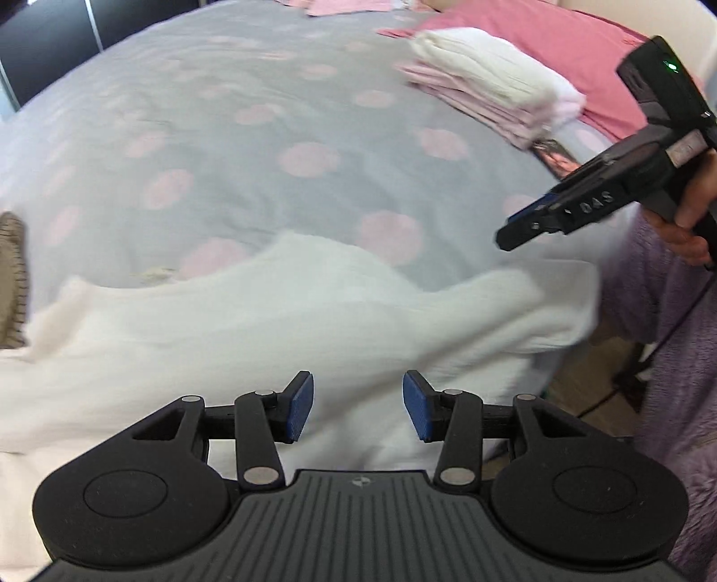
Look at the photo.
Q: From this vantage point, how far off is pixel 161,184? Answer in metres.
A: Roughly 0.356 metres
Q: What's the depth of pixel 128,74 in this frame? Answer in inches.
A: Roughly 23.0 inches
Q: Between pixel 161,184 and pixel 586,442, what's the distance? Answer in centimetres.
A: Roughly 46.4 centimetres
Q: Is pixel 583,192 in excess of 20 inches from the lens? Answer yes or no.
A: No
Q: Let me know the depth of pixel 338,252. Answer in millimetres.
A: Roughly 305 millimetres
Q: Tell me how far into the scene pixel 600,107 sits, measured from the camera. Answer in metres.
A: Roughly 0.481 metres
